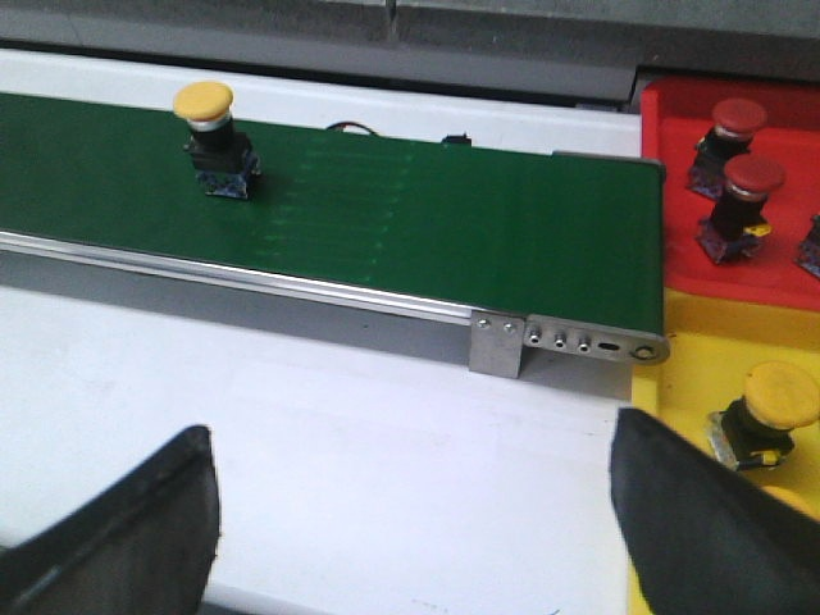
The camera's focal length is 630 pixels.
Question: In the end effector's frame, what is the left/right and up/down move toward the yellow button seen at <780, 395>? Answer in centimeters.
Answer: right 18.6 and down 9.1

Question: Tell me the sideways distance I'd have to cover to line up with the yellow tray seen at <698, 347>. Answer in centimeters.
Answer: right 19.4

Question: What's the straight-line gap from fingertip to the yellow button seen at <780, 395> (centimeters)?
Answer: 28.0

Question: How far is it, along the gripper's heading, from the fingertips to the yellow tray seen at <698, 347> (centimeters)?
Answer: 29.4

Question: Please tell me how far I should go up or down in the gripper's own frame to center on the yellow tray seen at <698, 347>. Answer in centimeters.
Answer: down 11.5

